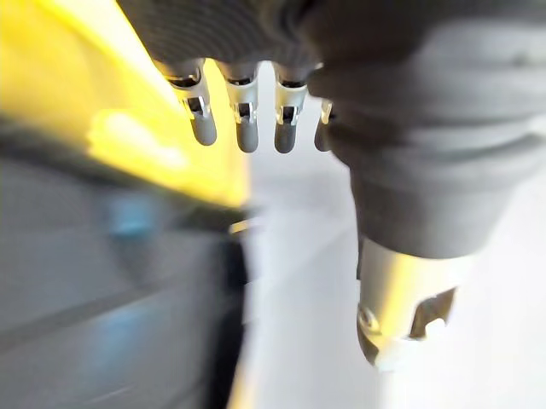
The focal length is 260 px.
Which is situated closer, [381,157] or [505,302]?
[381,157]

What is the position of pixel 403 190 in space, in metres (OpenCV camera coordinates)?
(0.036, -0.006, 0.075)

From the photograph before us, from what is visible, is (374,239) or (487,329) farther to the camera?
(487,329)

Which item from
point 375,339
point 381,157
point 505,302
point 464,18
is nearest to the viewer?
point 464,18

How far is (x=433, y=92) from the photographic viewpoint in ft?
0.190

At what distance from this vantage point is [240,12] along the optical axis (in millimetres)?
71

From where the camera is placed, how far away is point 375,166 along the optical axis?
0.250 feet

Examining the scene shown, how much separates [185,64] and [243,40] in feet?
0.107

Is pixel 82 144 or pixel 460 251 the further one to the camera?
pixel 82 144

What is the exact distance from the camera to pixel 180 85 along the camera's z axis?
115 mm

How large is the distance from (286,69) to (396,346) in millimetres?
163

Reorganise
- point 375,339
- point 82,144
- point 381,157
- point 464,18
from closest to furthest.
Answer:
point 464,18 → point 381,157 → point 375,339 → point 82,144

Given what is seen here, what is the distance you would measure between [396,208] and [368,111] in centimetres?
3.3

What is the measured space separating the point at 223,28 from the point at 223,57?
1.1 cm

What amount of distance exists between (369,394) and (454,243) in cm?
61.7

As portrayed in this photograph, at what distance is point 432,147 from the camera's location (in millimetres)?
67

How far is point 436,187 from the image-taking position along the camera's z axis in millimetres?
73

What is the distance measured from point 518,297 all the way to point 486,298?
0.061 metres

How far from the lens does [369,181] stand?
0.082 metres

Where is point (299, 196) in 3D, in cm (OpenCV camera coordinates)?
(4.3, -3.5, 58.6)

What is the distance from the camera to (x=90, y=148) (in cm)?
27.0

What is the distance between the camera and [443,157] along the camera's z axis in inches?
2.70

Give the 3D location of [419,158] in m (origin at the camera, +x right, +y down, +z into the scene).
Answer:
(0.037, -0.014, 0.068)
